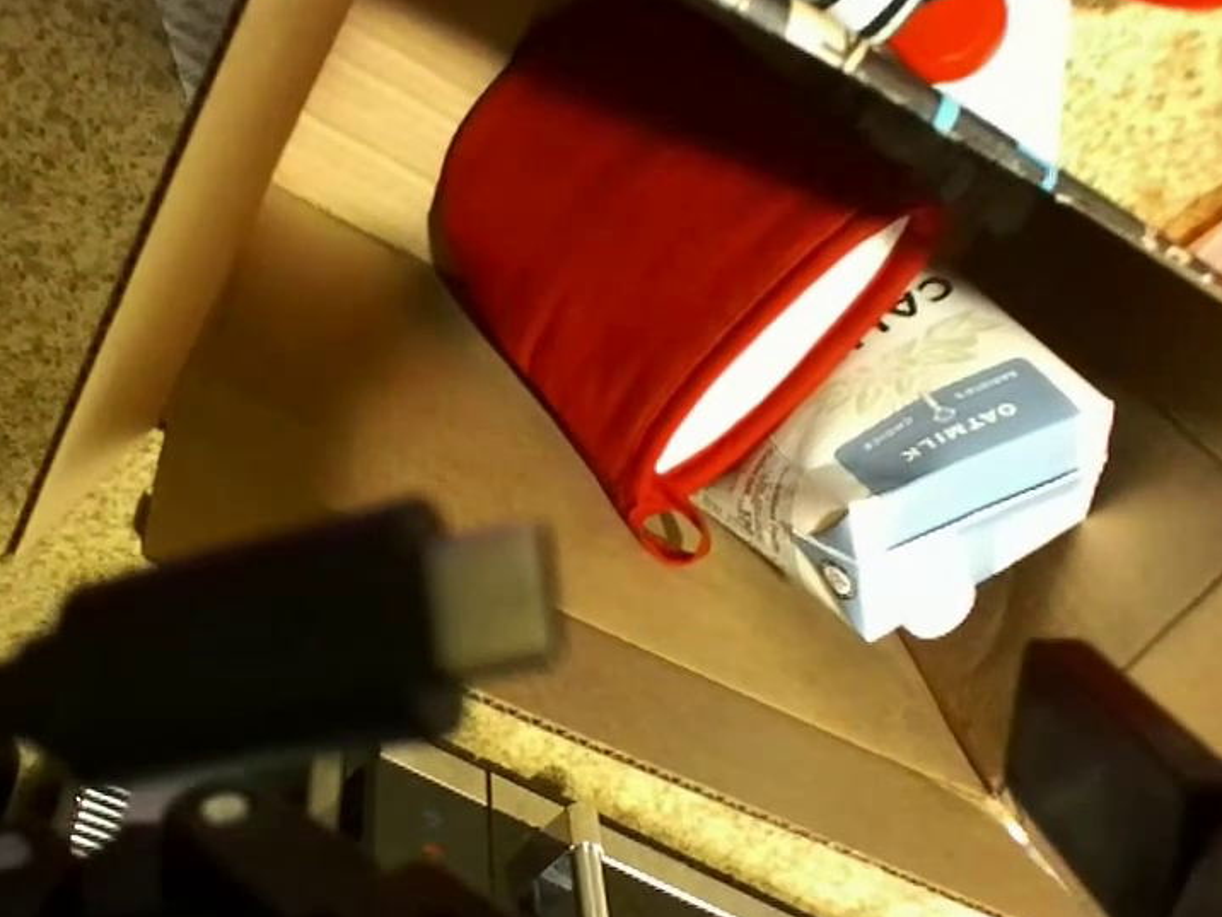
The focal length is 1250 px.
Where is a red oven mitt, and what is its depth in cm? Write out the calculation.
Location: (681, 233)
Opposite edges: (537, 395), (779, 79)
Apparent size = √((779 − 537)² + (395 − 79)²) = 398 px
True size ≈ 14.1 cm
Depth = focal length × true size ÷ apparent size = 1250 × 14.1 ÷ 398 = 44.3 cm
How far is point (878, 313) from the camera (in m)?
0.438
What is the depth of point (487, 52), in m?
0.507
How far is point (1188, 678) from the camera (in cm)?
40.5
